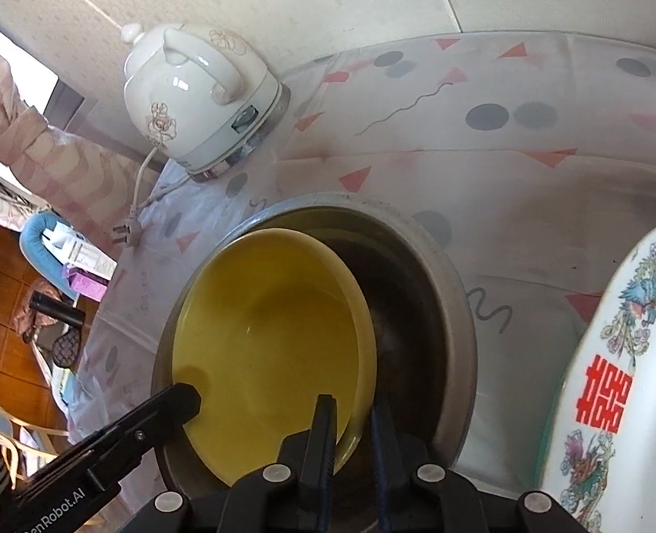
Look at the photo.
**Question:** whats closer to the camera pixel (291, 363) or pixel (132, 463)
**Answer:** Pixel (132, 463).

**Question:** What is the Euclidean distance between pixel (162, 396) and pixel (291, 363)?
**Answer:** 6.8 cm.

**Question:** Of pixel (70, 307) and pixel (587, 288), is the latter farther from the camera?
**Answer:** No.

